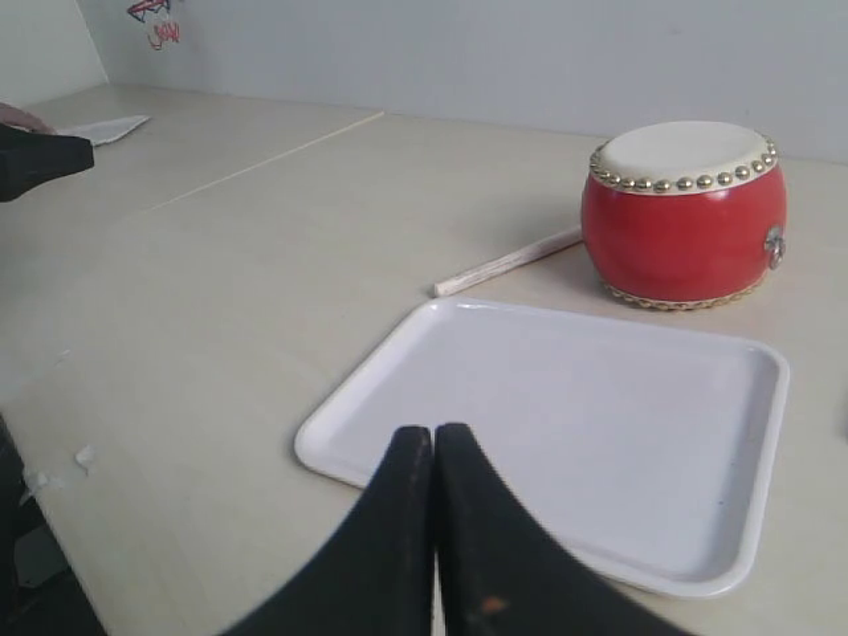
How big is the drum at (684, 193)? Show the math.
True size ≈ 14.1 cm
Edges: (684, 122), (684, 308)
Size in the image = 308 − 122 = 186 px
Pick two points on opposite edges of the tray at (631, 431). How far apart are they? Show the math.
True size ≈ 26.4 cm
Edges: (332, 396), (768, 479)
Size in the image = √((768 − 332)² + (479 − 396)²) = 444 px
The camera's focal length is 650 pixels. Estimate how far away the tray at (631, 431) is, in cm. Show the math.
Depth = focal length × true size / size in the image = 650 × 26.4 / 444 = 38.6 cm
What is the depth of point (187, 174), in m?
0.984
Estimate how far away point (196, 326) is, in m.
0.580
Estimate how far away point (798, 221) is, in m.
0.562
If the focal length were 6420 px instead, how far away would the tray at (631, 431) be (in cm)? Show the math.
Depth = focal length × true size / size in the image = 6420 × 26.4 / 444 = 381.7 cm
